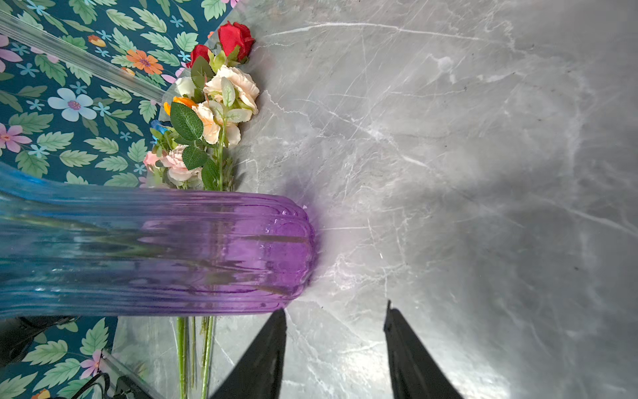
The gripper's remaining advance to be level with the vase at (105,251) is 5.7 centimeters.
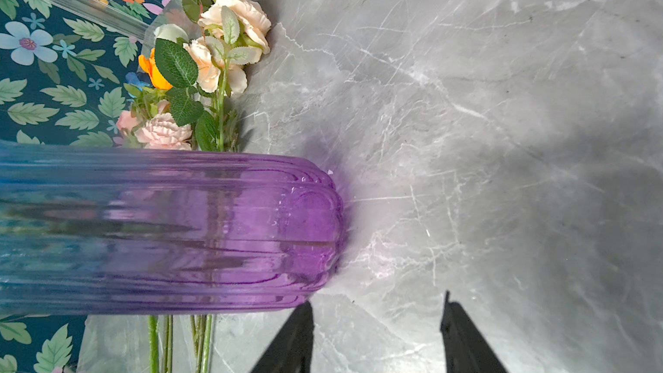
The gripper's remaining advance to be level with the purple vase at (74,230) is 5.8 centimeters.
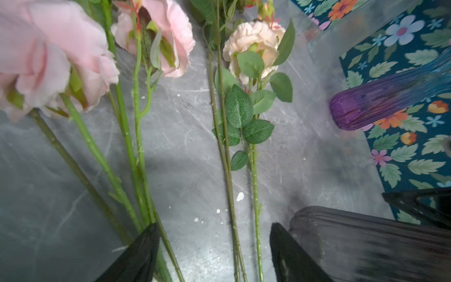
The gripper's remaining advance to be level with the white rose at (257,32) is 17.2 centimeters.
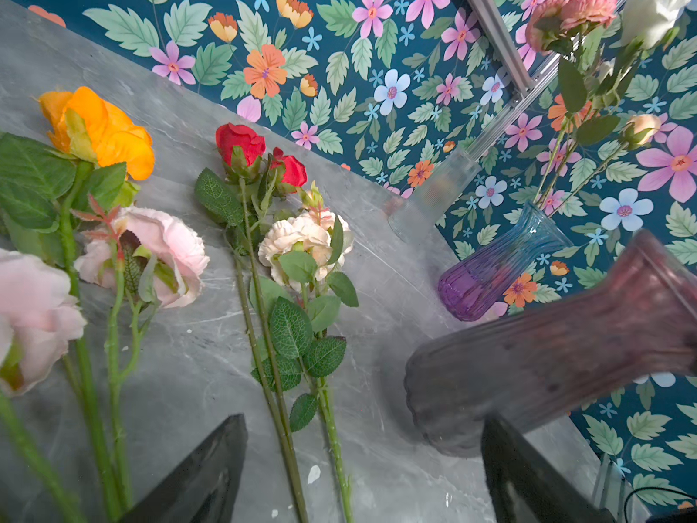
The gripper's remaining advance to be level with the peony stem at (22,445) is 2.6 centimeters.
